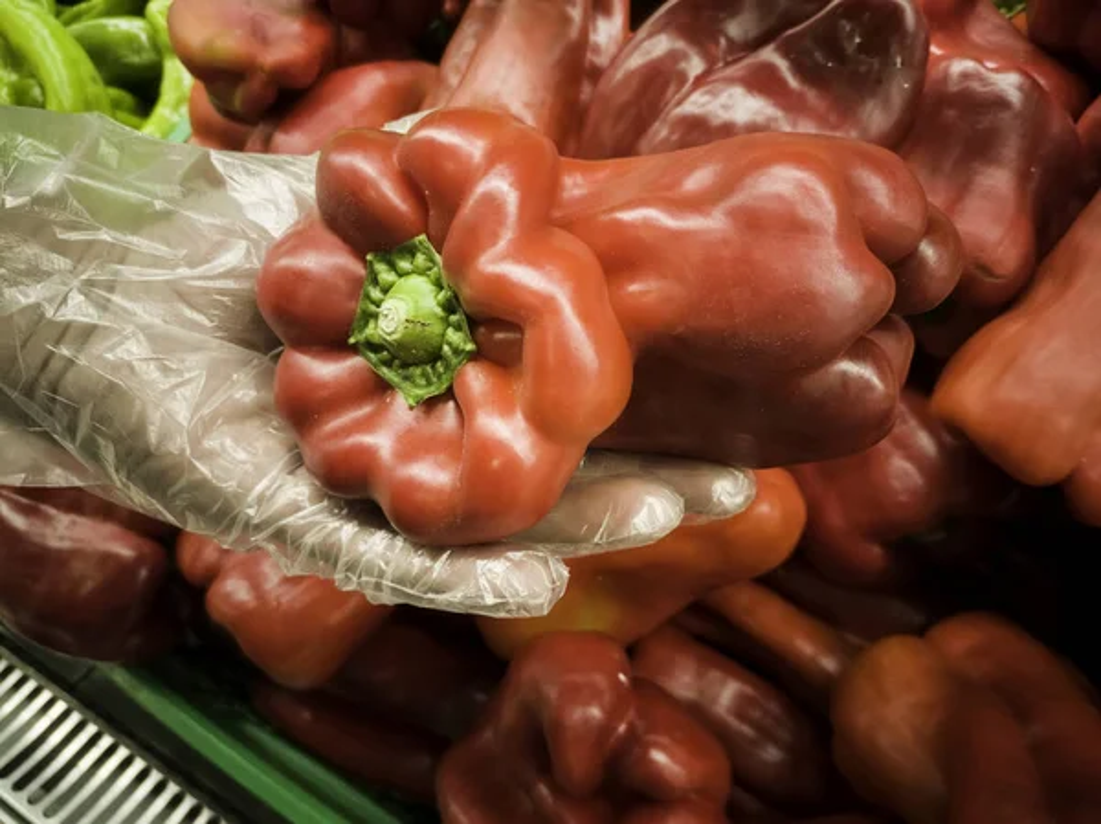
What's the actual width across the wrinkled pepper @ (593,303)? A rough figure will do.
82 mm.
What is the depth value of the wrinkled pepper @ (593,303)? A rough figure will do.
330 mm.
